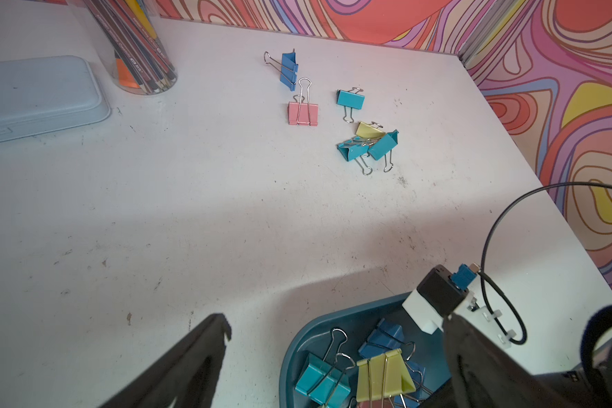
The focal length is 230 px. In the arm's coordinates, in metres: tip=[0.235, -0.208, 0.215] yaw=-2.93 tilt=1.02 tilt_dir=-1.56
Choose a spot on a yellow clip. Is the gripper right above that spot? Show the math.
Yellow clip: pixel (392, 382)
Where the gripper would land: (279, 335)
Offset right in the image ≈ 0.102 m
Offset up in the image ≈ -0.038 m
Image right, in the arm's axes = (cos(yaw), sin(yaw)) = (cos(-2.93), sin(-2.93)) = (-0.978, -0.210)
Image up, in the arm's axes = (-sin(yaw), cos(yaw)) = (0.210, -0.978)
Move = offset right · image right + offset up · image up = 0.102 · (-0.978, -0.210) + (-0.038) · (0.210, -0.978) = (-0.108, 0.016) m
Goal = tip + move = (0.235, -0.208) + (-0.108, 0.016) = (0.127, -0.192) m
Distance to move = √((-0.108)² + 0.016²) = 0.109 m
Lined up (within 0.02 m)? 0.109 ≥ 0.02, so no
